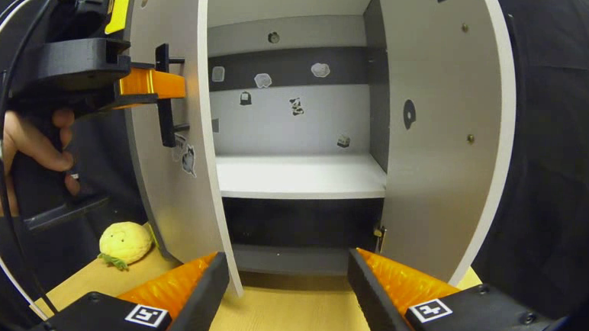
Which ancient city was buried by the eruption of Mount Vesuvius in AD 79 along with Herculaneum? Pompeii
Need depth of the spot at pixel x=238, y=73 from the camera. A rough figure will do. 62 cm
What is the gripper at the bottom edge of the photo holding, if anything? It is not holding anything.
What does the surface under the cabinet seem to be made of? Light-coloured wood
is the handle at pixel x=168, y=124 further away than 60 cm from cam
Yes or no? No
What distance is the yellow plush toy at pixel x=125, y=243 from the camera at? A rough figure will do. 57 cm
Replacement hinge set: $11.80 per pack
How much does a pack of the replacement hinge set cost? $11.80
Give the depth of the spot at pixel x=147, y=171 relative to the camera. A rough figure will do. 40 cm
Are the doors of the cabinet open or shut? The cabinet doors are open.
